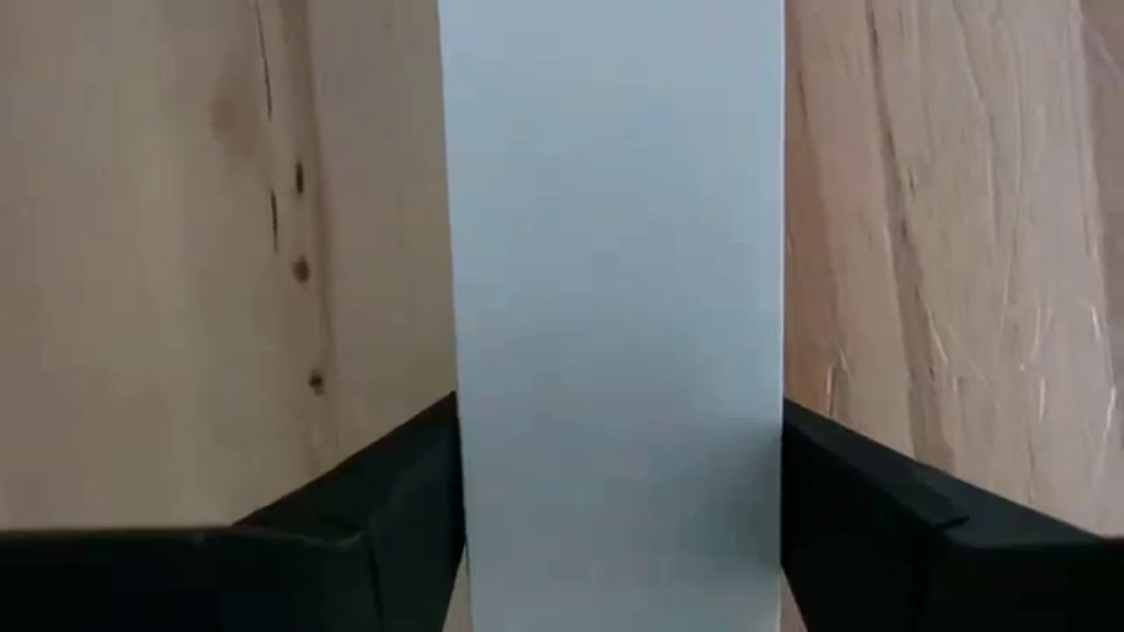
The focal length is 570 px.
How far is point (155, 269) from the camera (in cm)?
13.8
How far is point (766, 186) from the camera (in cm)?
7.9
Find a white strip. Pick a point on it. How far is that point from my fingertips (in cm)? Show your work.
Where the fingertips would meet: at (617, 416), depth ~ 10.9 cm
White strip: at (615, 93), depth ~ 7.8 cm
Ahead = object depth - fingertip depth = 7.8 - 10.9 = -3.1 cm
Right of the fingertips ~ -0.3 cm
Down from the fingertips ~ -4.9 cm
Straight-line distance = sqrt(ahead**2 + right**2 + down**2) = sqrt((-3.1)**2 + (-0.3)**2 + (-4.9)**2) = 5.8 cm
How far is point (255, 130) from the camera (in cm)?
13.5
